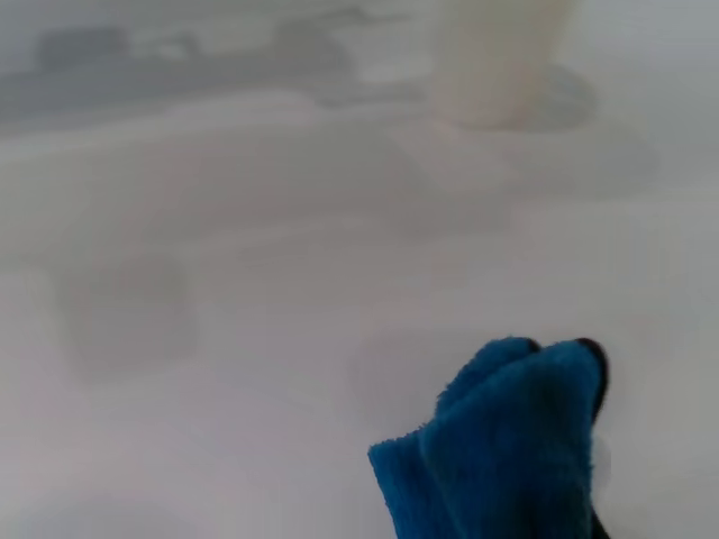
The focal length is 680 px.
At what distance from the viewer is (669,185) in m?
0.325

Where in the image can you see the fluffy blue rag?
(506, 449)

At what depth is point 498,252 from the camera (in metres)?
0.293

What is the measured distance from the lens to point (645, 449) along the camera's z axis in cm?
23.3

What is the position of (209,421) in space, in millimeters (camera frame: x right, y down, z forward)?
(-54, 52, 234)

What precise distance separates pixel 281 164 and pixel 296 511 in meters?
0.170

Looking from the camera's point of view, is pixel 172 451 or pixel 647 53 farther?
pixel 647 53

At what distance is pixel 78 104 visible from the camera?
351 millimetres

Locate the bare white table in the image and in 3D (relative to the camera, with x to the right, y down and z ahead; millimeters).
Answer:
(225, 282), at (-58, 5, 276)

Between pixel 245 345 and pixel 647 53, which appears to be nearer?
pixel 245 345

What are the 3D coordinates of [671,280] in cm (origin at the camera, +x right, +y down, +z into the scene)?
(12.6, 0.4, 28.6)

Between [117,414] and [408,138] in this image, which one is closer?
[117,414]

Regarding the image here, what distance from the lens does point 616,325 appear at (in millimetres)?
268

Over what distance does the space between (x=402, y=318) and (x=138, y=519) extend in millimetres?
116

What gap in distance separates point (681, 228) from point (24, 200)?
0.292 meters

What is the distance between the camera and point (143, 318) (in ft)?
0.859

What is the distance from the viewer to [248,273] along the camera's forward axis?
280 mm

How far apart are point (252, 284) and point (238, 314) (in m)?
0.016

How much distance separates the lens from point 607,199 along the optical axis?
0.318 metres
